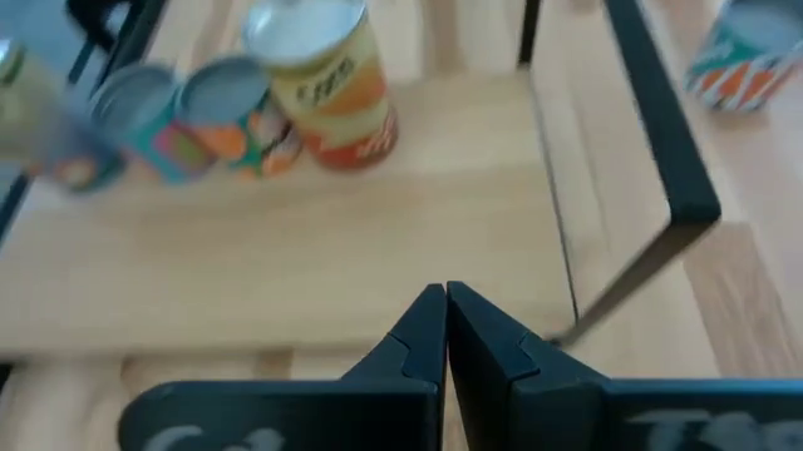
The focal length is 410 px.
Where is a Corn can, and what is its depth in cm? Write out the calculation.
Location: (227, 110)
Endpoints: (206, 66), (262, 175)
Size in pixels = √((262 - 206)² + (175 - 66)²) = 123 px
True size ≈ 8.1 cm
Depth = focal length · true size / size in pixels = 410 · 8.1 / 123 = 27.0 cm
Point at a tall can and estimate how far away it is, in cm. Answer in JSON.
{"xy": [308, 36], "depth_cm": 20.3}
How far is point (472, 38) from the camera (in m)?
0.39
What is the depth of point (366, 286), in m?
0.24
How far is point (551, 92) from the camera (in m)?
0.34
